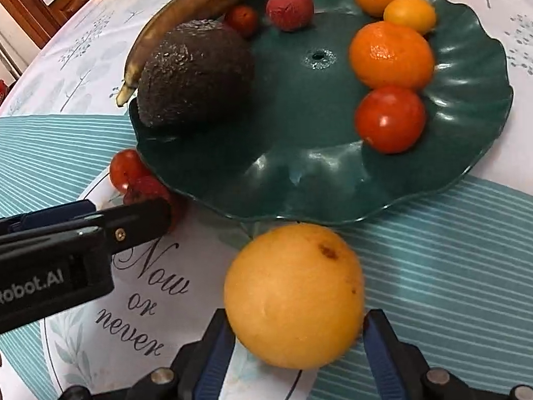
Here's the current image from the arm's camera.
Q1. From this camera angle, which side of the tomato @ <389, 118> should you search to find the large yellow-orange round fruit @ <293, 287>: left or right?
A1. Left.

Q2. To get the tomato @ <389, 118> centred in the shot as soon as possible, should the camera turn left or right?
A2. Right.

